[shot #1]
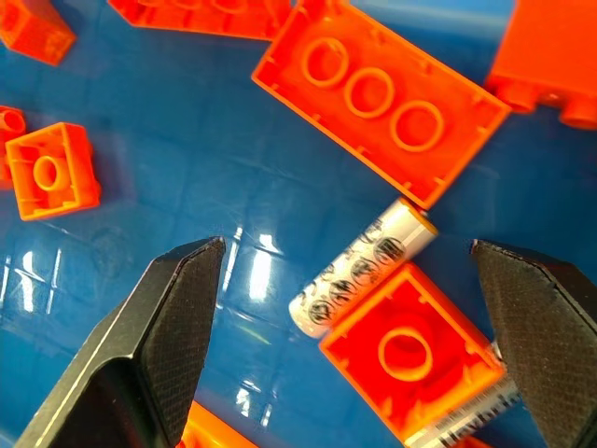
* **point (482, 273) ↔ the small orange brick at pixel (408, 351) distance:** 0.03 m
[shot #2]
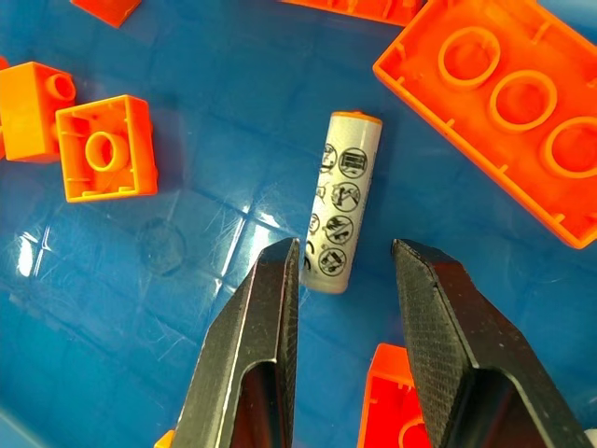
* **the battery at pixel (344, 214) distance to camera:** 0.10 m
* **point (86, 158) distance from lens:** 0.13 m
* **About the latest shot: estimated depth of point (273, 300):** 0.07 m
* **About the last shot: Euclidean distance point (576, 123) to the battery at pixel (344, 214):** 0.06 m
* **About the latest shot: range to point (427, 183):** 0.10 m
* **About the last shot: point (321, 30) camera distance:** 0.11 m
